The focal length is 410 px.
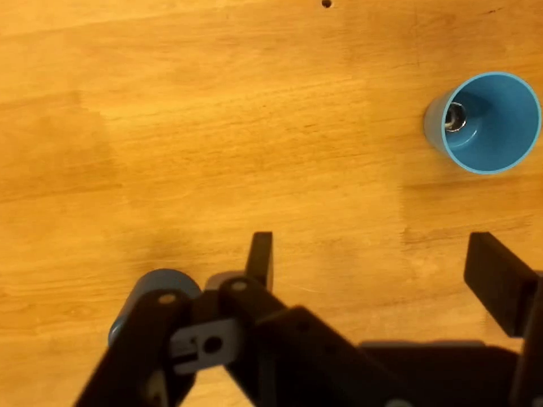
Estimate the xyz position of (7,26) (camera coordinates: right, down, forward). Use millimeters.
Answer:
(-242, -163, 402)

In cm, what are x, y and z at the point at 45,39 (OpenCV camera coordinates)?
(-20.9, -15.2, 40.2)

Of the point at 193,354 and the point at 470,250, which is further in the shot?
the point at 470,250

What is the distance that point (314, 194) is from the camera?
41.5cm

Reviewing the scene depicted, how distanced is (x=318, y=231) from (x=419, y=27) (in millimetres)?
216

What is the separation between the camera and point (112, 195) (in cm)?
42.9

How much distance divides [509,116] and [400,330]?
0.24 metres

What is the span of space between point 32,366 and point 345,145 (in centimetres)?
41.6

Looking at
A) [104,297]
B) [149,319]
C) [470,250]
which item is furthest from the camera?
[104,297]

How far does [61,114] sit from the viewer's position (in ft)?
1.36

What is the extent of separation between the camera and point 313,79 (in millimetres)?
392

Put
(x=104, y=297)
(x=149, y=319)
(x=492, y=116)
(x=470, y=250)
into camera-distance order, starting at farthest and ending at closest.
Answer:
1. (x=104, y=297)
2. (x=492, y=116)
3. (x=470, y=250)
4. (x=149, y=319)

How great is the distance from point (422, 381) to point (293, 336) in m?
0.03

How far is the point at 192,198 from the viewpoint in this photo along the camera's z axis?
16.69 inches

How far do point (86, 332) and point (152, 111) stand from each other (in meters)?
0.25

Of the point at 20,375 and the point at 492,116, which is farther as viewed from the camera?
the point at 20,375

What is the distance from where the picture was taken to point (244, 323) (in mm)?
106

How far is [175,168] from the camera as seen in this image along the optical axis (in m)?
0.42

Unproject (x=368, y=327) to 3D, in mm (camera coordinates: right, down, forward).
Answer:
(105, 134, 441)

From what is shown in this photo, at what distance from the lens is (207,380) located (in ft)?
1.53

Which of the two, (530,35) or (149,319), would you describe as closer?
(149,319)

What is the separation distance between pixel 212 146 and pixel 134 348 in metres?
0.33

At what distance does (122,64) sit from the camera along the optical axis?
15.80 inches
